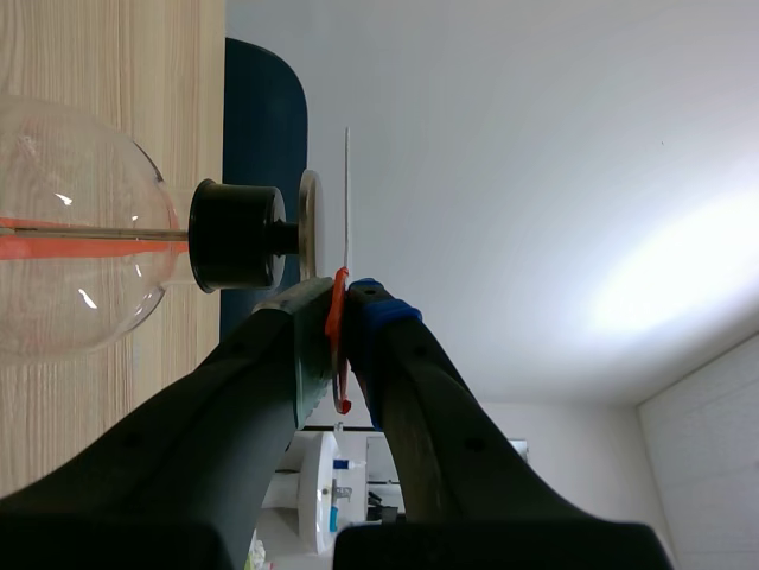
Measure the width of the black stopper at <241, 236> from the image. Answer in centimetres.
3 centimetres
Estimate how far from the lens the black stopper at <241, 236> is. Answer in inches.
6 inches
